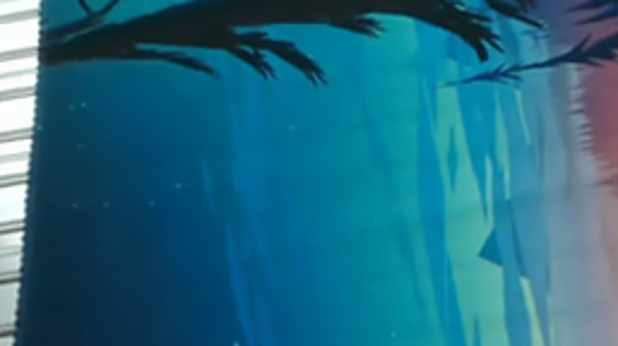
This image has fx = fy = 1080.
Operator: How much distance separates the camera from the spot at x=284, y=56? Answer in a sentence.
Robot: The camera is separated from the spot at x=284, y=56 by 76.9 cm.
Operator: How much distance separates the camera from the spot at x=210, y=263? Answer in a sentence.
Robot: The camera is separated from the spot at x=210, y=263 by 67.9 cm.
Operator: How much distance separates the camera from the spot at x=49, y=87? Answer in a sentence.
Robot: The camera is separated from the spot at x=49, y=87 by 80.4 cm.
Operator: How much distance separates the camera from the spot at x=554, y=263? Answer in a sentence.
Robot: The camera is separated from the spot at x=554, y=263 by 62.5 cm.
